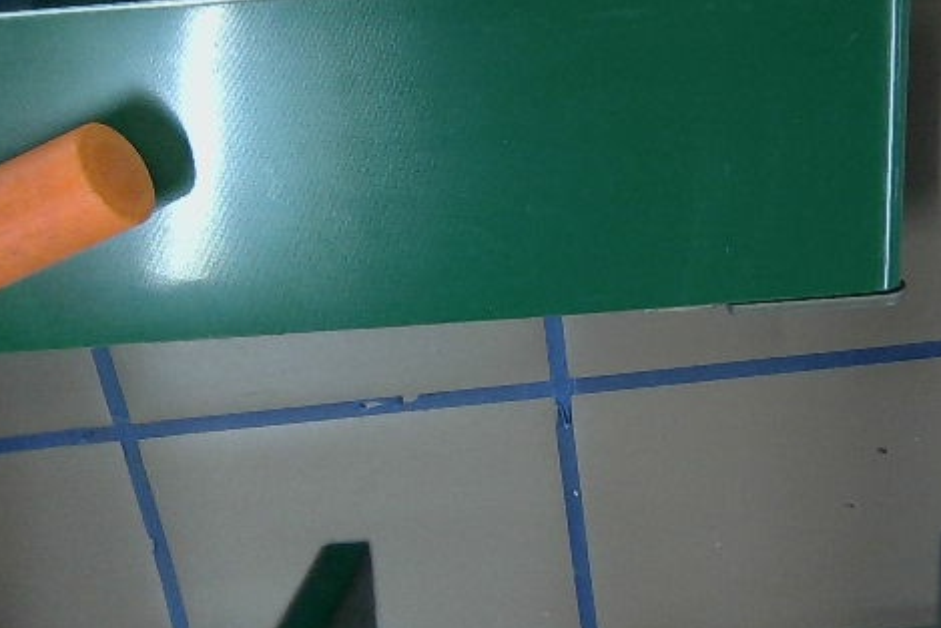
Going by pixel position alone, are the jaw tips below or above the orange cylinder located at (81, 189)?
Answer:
below
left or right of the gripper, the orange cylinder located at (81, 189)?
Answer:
left
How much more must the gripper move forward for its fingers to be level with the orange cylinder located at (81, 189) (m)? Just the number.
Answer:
0.223
